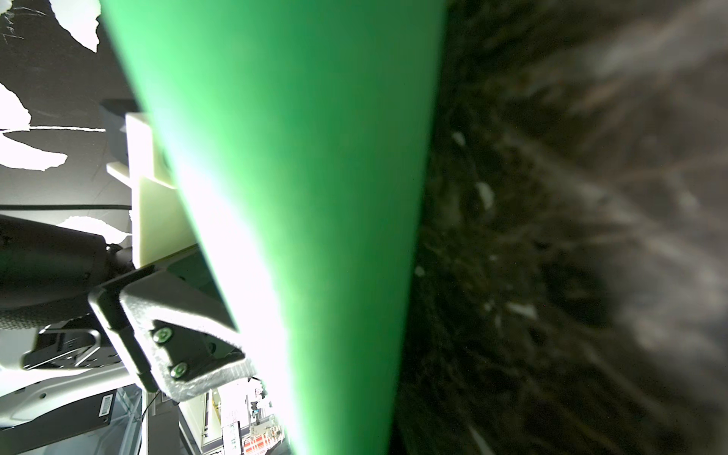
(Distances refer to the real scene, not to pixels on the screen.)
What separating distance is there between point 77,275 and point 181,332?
0.394ft

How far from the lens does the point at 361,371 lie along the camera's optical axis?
0.068 m

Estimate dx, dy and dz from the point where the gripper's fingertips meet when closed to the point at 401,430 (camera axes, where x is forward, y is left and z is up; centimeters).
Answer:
(0.1, -1.5, -1.8)

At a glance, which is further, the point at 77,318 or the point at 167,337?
the point at 77,318

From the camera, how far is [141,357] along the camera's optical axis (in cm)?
12.6

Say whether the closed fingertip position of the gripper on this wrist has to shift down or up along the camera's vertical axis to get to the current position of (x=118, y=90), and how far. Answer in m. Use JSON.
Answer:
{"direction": "up", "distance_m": 0.294}

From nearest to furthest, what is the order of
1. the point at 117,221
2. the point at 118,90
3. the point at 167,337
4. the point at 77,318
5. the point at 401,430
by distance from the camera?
the point at 401,430 → the point at 167,337 → the point at 77,318 → the point at 118,90 → the point at 117,221

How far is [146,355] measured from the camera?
0.121 meters

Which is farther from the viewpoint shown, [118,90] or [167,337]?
[118,90]

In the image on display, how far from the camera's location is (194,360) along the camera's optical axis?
121 mm

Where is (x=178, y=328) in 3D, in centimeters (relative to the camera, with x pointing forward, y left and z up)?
(11.8, 8.4, -4.1)

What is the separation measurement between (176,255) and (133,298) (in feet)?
0.111

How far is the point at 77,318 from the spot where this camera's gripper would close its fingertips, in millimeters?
203

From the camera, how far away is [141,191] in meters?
0.115

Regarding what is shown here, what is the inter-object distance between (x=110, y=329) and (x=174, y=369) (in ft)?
0.121

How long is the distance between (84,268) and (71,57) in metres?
0.488

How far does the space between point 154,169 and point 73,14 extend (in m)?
0.571

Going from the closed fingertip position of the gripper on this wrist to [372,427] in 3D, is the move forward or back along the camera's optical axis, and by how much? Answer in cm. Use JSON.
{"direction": "back", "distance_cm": 2.6}

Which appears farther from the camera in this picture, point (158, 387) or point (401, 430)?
point (158, 387)

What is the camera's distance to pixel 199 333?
12.1 cm

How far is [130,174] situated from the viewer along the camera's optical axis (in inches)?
4.55

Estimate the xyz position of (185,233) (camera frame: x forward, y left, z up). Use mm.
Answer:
(141, 96, 0)

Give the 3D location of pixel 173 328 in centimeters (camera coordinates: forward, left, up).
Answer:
(11.8, 8.6, -4.1)

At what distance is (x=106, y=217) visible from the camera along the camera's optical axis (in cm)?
53.2

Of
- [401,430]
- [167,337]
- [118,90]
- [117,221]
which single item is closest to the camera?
[401,430]

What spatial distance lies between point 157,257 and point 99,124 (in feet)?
1.774

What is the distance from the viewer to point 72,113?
1.484ft
